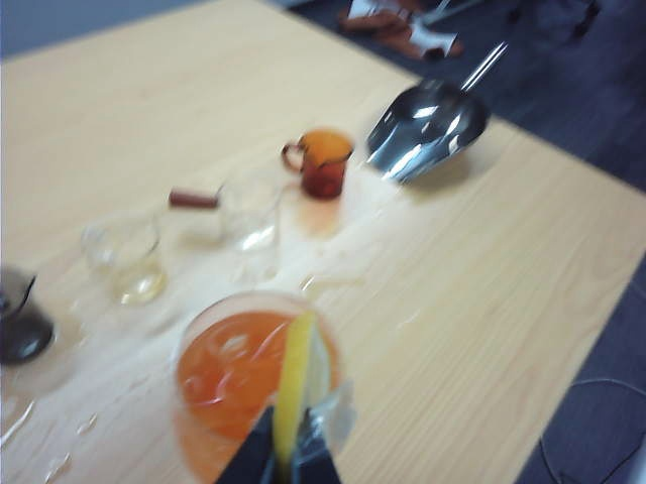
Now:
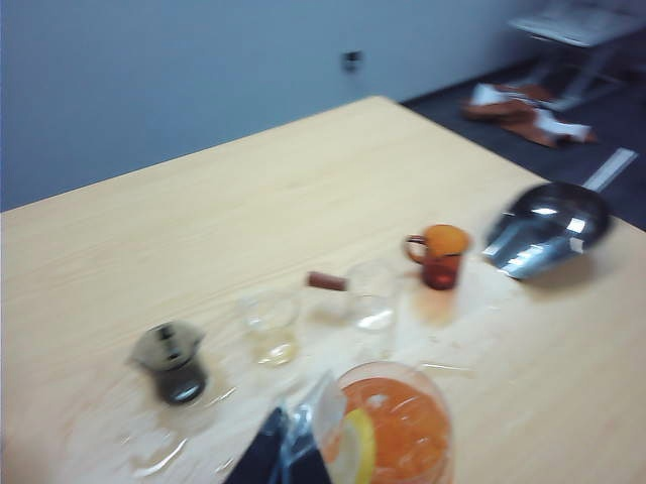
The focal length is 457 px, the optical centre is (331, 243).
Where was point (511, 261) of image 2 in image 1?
[393, 166]
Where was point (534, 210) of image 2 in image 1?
[414, 112]
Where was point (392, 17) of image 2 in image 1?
out of view
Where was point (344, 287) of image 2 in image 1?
[216, 207]
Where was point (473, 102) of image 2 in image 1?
[351, 14]
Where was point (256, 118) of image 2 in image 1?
[104, 28]
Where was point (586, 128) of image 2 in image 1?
[455, 37]
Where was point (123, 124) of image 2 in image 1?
out of view
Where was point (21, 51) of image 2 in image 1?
out of view
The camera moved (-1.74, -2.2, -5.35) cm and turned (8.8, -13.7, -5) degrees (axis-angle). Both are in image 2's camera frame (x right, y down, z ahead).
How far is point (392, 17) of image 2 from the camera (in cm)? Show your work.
Match in image 1: out of view, so can't triangulate
Estimated depth ≈ 233.9 cm
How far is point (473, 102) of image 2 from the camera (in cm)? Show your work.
Match in image 1: (351, 14)
Lens distortion: small
With the camera's turn undone = (351, 14) rotated by (-8.8, 13.7, 5) degrees = (476, 96)
Shift in y = 96 - 102 = -6 px, too small to triangulate
Estimated depth ≈ 276.3 cm
